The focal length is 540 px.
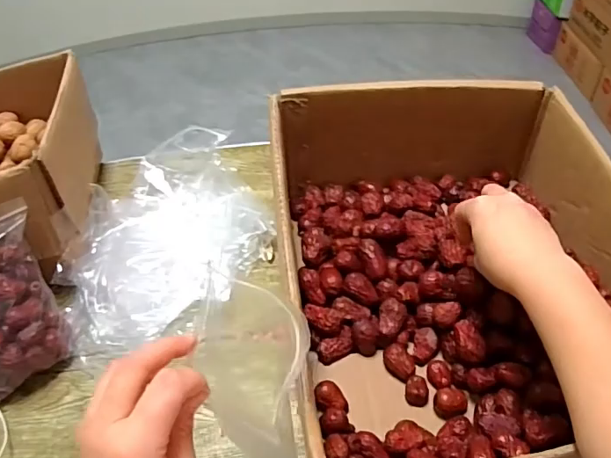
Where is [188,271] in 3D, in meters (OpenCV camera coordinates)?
(-0.127, 0.044, 0.574)

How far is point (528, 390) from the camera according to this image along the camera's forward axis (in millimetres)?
427

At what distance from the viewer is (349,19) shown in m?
2.120

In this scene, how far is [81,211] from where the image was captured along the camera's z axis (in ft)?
1.911

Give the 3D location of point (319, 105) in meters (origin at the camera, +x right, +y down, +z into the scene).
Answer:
(0.013, -0.137, 0.587)

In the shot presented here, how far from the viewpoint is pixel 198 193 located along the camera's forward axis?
2.168ft

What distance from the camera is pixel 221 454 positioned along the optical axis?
465 millimetres

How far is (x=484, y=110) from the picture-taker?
24.45 inches

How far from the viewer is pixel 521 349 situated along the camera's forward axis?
1.489ft

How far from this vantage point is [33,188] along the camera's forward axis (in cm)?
49.8

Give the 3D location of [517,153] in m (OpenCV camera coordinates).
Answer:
(0.275, -0.107, 0.673)

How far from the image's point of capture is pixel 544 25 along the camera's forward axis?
2.367m
